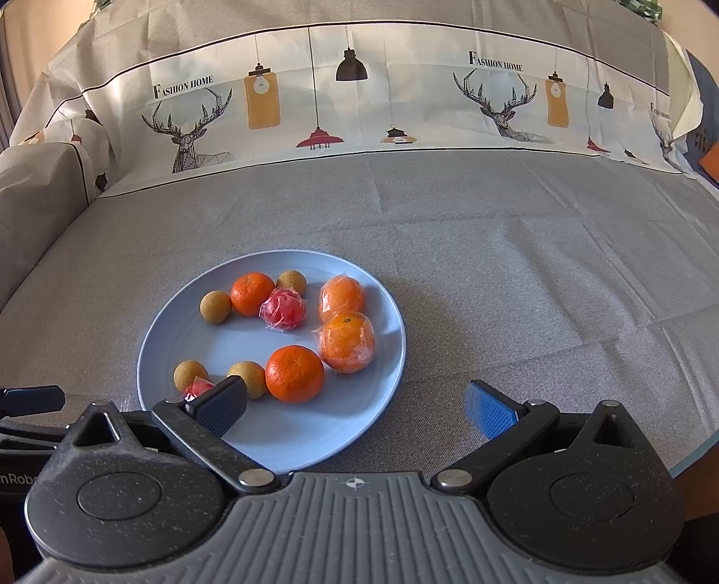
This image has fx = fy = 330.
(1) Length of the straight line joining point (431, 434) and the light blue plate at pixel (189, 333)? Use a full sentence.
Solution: Measured in 3D, the distance from point (431, 434) to the light blue plate at pixel (189, 333) is 8.1 in.
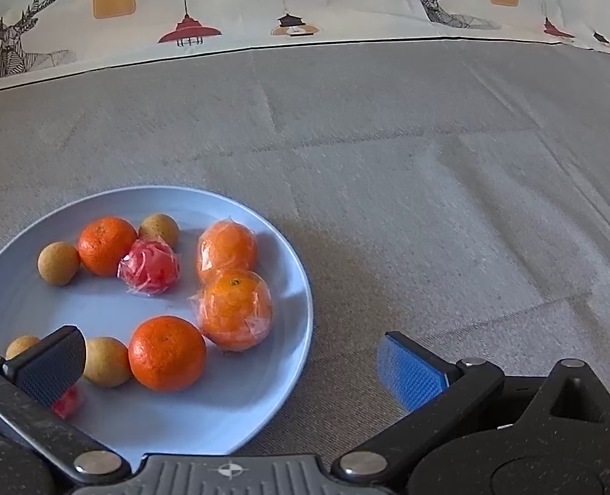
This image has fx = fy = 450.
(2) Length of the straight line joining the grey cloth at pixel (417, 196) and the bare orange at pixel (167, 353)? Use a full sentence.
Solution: Measured in 3D, the distance from the grey cloth at pixel (417, 196) to the bare orange at pixel (167, 353) is 8.5 in.
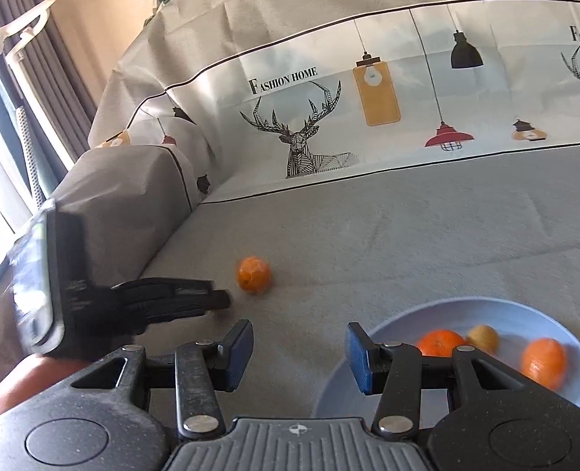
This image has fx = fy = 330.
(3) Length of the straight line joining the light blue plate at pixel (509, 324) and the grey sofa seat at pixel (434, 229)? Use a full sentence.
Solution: Measured in 3D, the distance from the light blue plate at pixel (509, 324) to the grey sofa seat at pixel (434, 229) is 6.0 in.
